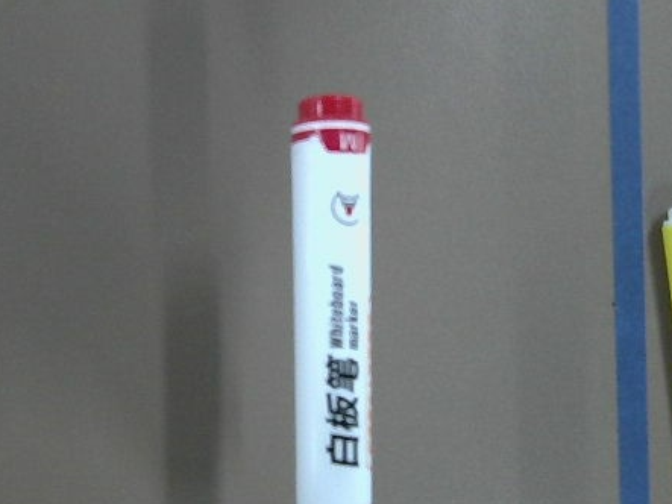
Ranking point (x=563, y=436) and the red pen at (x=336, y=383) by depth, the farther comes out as point (x=563, y=436).
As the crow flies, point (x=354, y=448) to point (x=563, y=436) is 10.7 centimetres.
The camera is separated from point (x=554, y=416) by 21.1 centimetres.
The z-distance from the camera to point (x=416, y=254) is 20.7 centimetres.
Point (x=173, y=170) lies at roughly 19.8 centimetres from the camera.
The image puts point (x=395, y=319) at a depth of 20.6 centimetres.
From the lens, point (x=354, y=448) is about 12.8 centimetres away.
